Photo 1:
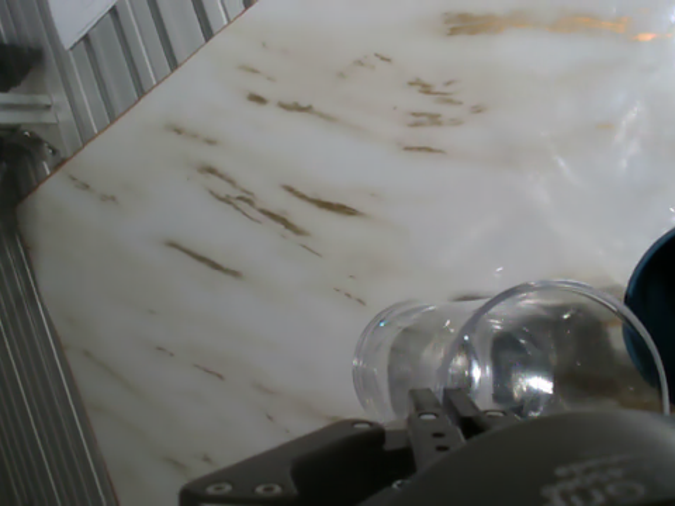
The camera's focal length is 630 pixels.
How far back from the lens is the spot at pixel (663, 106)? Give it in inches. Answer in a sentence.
Seen from the camera, the spot at pixel (663, 106) lies at a depth of 12.7 inches.

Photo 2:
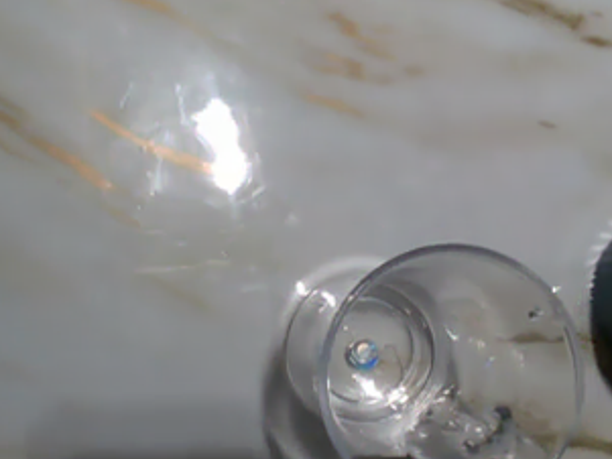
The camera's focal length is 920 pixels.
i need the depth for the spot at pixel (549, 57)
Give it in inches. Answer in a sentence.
The camera sees the spot at pixel (549, 57) at a depth of 18.2 inches.

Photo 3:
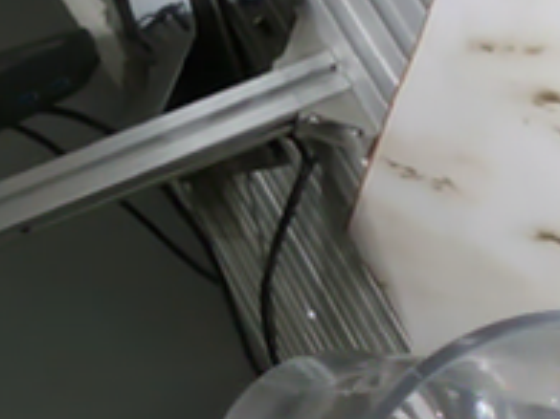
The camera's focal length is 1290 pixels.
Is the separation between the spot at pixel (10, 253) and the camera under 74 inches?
Yes

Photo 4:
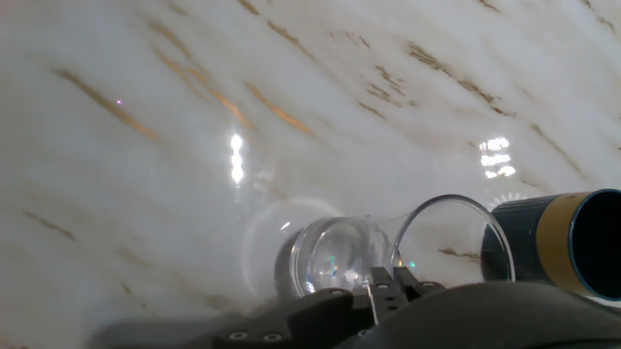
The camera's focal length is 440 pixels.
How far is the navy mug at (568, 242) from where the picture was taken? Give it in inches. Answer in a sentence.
In camera coordinates, the navy mug at (568, 242) has a depth of 12.4 inches.

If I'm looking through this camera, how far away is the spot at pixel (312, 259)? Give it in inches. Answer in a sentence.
Along the camera's viewing axis, the spot at pixel (312, 259) is 13.6 inches out.

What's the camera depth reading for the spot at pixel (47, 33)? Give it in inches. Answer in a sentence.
From the viewpoint of this photo, the spot at pixel (47, 33) is 13.1 inches away.

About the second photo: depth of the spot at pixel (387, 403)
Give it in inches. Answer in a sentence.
The spot at pixel (387, 403) sits 17.4 inches from the camera.

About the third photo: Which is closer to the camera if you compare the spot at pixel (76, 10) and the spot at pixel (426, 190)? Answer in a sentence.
Between the spot at pixel (76, 10) and the spot at pixel (426, 190), the lens is nearest to the spot at pixel (426, 190).

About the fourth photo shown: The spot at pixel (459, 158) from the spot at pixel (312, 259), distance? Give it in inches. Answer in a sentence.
Taking depth into account, the spot at pixel (459, 158) and the spot at pixel (312, 259) are 7.0 inches apart.

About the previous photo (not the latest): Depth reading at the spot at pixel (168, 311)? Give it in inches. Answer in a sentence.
Relative to the camera, the spot at pixel (168, 311) sits at a depth of 56.6 inches.

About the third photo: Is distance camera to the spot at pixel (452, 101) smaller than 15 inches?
No

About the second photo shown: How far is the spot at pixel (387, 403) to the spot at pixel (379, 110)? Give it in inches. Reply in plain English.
Straight-line distance, the spot at pixel (387, 403) to the spot at pixel (379, 110): 5.5 inches.

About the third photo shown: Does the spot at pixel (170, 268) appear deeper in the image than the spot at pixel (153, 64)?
Yes

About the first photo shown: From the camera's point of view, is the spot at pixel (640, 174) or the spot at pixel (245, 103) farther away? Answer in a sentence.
Given the spot at pixel (245, 103) and the spot at pixel (640, 174), the farther one from the lens is the spot at pixel (245, 103).

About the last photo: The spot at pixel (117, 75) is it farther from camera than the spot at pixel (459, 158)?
No

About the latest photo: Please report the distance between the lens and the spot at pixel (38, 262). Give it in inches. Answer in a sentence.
The camera is separated from the spot at pixel (38, 262) by 12.4 inches.

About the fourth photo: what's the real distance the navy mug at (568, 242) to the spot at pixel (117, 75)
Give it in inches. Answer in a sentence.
The navy mug at (568, 242) and the spot at pixel (117, 75) sit about 14.1 inches from each other.

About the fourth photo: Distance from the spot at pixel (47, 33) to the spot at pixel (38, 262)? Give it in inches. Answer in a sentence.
The distance from the spot at pixel (38, 262) to the spot at pixel (47, 33) is 6.7 inches.

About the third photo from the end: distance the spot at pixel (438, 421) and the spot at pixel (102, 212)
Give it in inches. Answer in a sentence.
The distance from the spot at pixel (438, 421) to the spot at pixel (102, 212) is 7.4 inches.

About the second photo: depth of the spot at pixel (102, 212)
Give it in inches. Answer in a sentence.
The z-distance from the camera to the spot at pixel (102, 212) is 16.6 inches.

